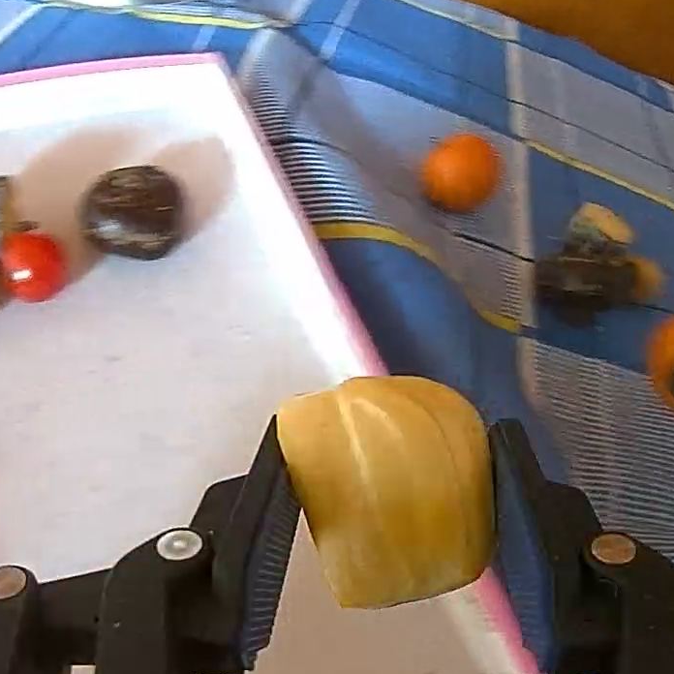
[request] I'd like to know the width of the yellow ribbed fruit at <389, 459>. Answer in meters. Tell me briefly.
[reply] My estimate is 0.035 meters.
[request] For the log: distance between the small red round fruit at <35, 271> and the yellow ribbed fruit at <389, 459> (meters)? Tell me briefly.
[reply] It comes to 0.152 meters.
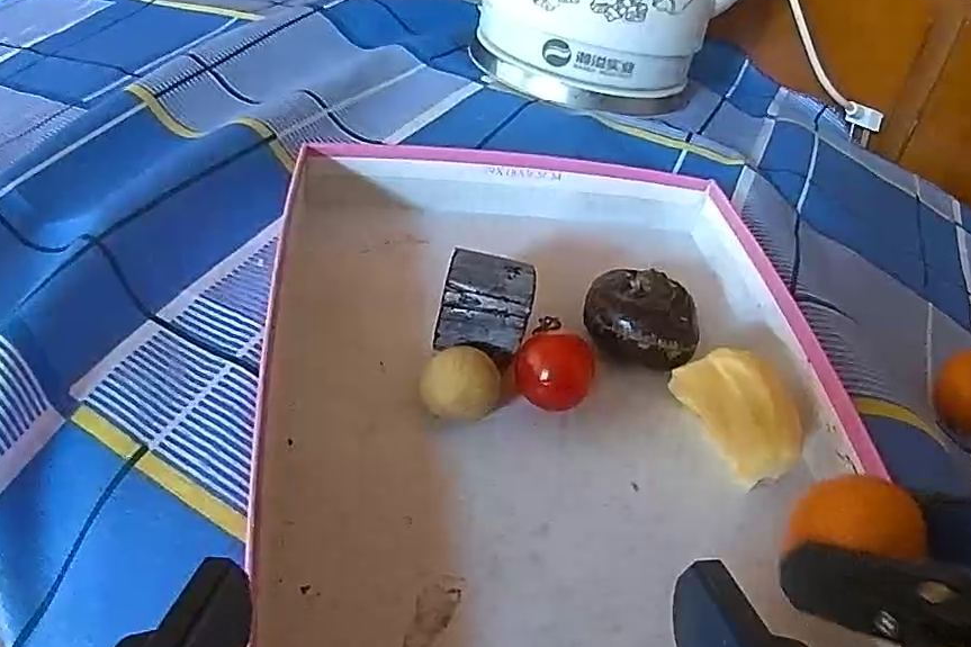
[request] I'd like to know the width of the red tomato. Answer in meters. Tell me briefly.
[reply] My estimate is 0.025 meters.
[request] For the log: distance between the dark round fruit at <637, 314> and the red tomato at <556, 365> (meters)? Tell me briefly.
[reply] It comes to 0.041 meters.
